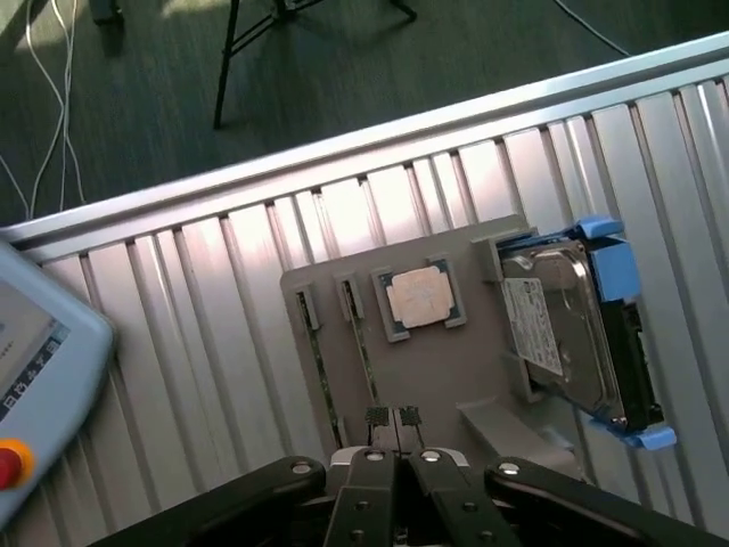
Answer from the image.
quick q: the spot at (533, 27) under 200 centimetres from the cam? Reply YES or NO.
Answer: YES
Need depth of the spot at (466, 70) from the camera. Round it. Write numbers in words.
Answer: One hundred twenty centimetres
Tell me: the spot at (93, 18) or the spot at (457, 321), which is nearer the camera?
Answer: The spot at (457, 321)
How far is the spot at (23, 148) from me, looking through this camera? Round it. Write numbers in words.
Answer: One hundred twenty centimetres
How far is the spot at (466, 70) away from the spot at (457, 321)? Round it. Write numbers in words.
Answer: One hundred five centimetres
